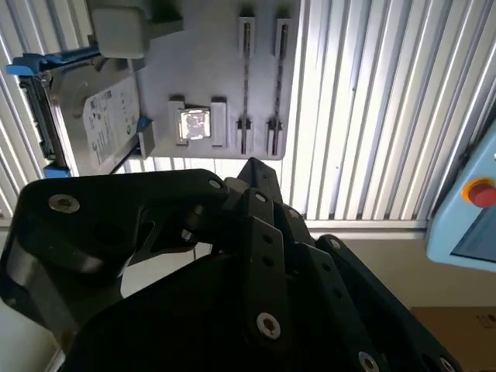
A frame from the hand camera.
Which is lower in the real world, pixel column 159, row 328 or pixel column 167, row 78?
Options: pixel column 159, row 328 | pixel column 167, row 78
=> pixel column 167, row 78
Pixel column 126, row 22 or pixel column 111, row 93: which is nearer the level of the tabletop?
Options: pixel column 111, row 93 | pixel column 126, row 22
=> pixel column 111, row 93
